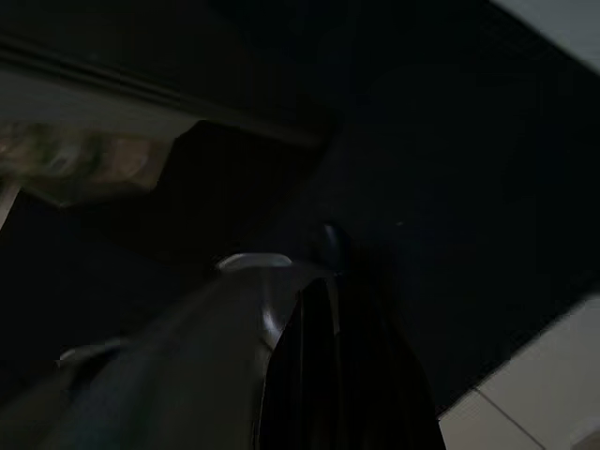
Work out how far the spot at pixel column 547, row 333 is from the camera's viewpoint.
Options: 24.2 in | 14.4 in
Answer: 24.2 in
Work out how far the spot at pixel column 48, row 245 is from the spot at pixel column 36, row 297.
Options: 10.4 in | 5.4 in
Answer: 5.4 in
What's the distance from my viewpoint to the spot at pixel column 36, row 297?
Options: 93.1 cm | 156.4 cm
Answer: 93.1 cm
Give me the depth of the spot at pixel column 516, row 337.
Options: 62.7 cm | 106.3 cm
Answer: 62.7 cm
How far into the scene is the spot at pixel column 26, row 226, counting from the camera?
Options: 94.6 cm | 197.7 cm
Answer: 94.6 cm
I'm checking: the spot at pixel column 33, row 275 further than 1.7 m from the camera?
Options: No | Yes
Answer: No
